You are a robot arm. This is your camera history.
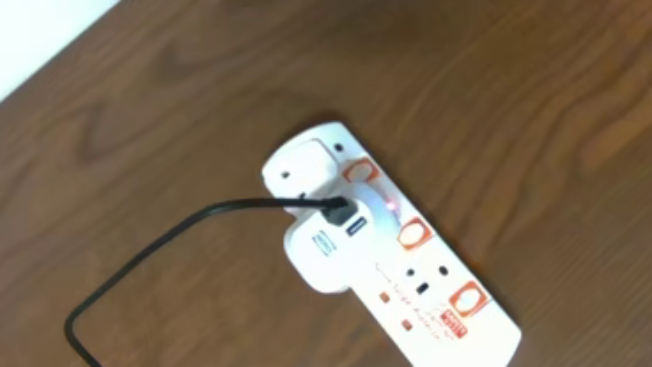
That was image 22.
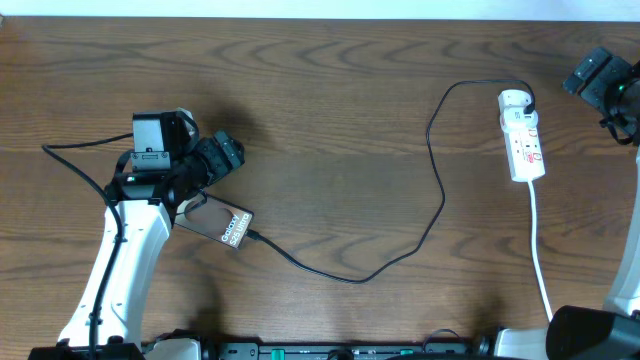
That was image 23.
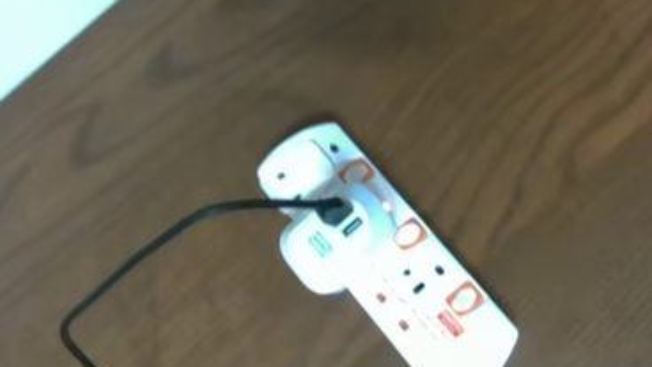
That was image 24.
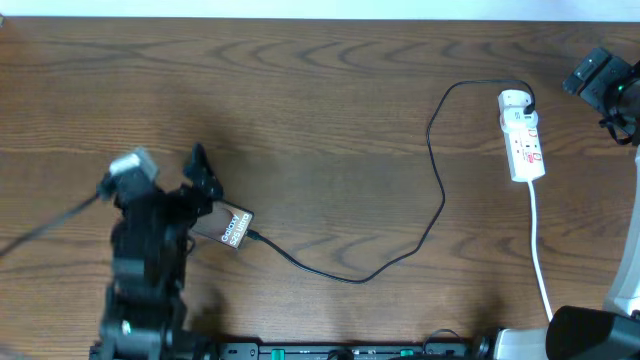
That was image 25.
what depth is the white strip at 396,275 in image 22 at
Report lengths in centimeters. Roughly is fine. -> 37 cm.
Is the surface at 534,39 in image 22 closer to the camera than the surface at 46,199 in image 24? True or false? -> True.
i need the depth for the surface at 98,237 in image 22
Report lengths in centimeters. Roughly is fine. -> 46 cm.
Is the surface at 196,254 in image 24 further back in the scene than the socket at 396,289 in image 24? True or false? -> True.
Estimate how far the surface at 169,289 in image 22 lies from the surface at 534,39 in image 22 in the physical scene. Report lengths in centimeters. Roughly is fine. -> 32 cm.
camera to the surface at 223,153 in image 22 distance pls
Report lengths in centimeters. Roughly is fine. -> 45 cm.
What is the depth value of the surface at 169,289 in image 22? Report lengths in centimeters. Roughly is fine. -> 43 cm.
